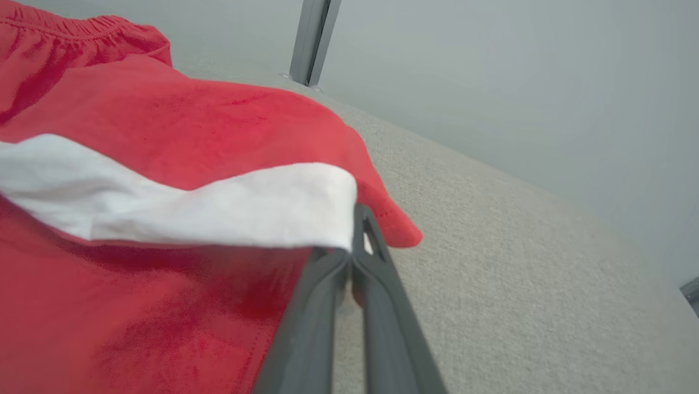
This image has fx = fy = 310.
**What's the range from the camera to the surface at (477, 83)? Reply in plain English.**
Close to 559 mm.

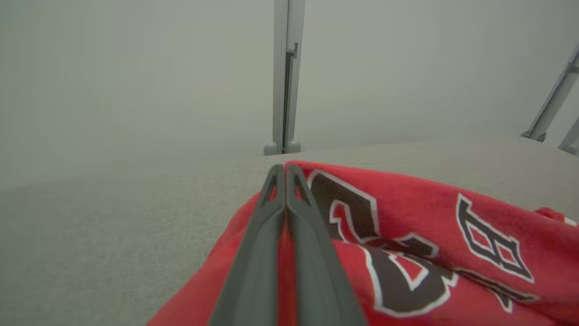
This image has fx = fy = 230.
**What's the range from the camera to the surface at (467, 100)? Reply in plain English.**
Close to 719 mm.

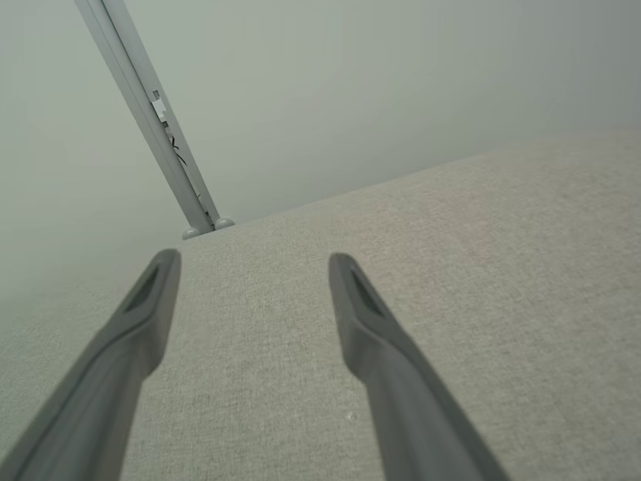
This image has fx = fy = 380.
**What's the range from the camera to the surface at (526, 324)? Reply in plain English.**
Close to 226 mm.

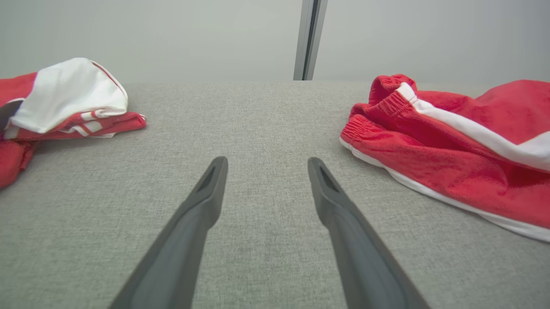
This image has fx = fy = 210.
**What's the range from the camera to the shorts seen at (451, 141)? Reply in plain English.**
Close to 158 mm.

